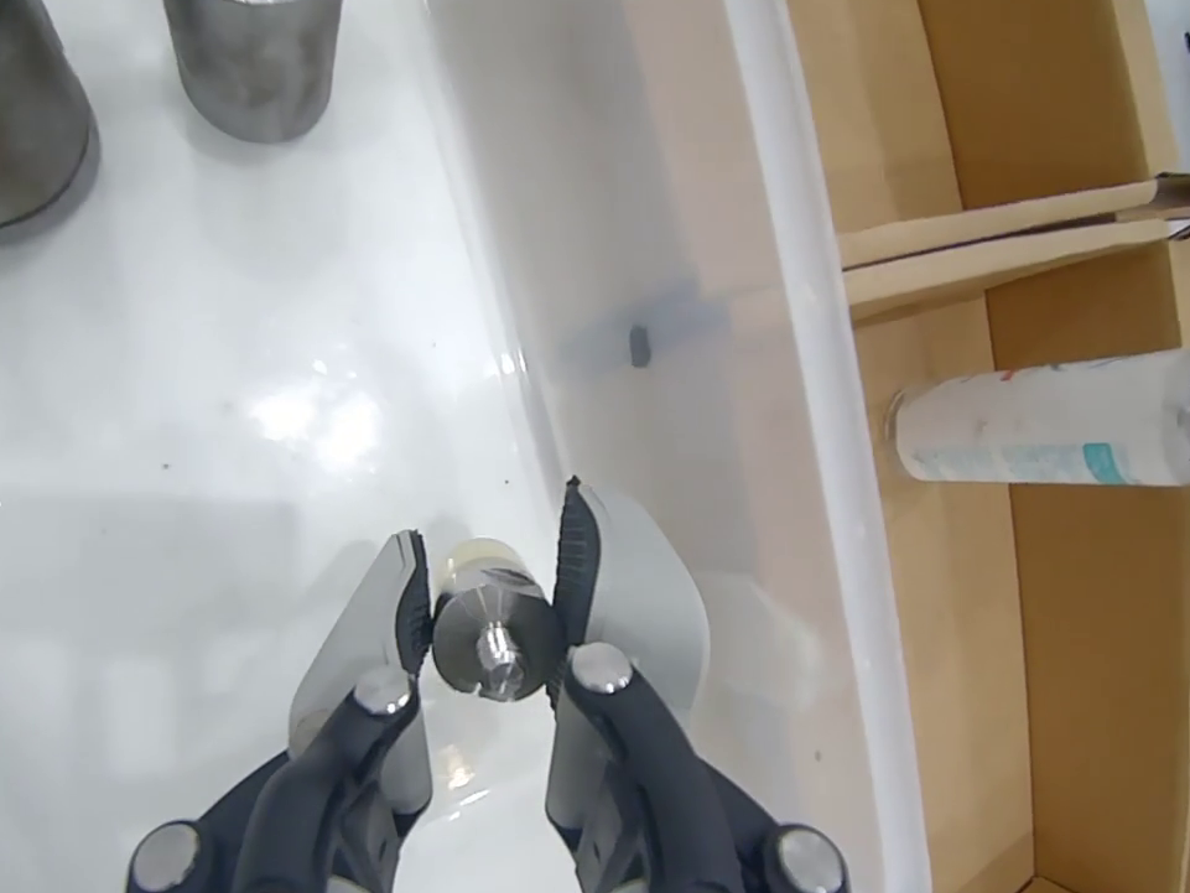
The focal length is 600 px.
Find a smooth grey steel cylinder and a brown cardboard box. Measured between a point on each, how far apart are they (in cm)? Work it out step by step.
Smooth grey steel cylinder: pixel (249, 19), depth ~ 11.0 cm
Brown cardboard box: pixel (1095, 647), depth ~ 25.0 cm
Difference across the image ~ 35.3 cm
Depth difference = 25.0 - 11.0 = 14.0 cm
Distance = sqrt(difference across the image**2 + depth difference**2) = sqrt(35.3**2 + 14.0**2) = 38.0 cm
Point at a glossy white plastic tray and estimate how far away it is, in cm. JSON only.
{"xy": [806, 398], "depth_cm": 9.9}
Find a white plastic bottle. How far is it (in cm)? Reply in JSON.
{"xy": [1055, 431], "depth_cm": 17.6}
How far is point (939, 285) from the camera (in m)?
0.148
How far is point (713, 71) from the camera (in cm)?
9.4
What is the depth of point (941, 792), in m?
0.267
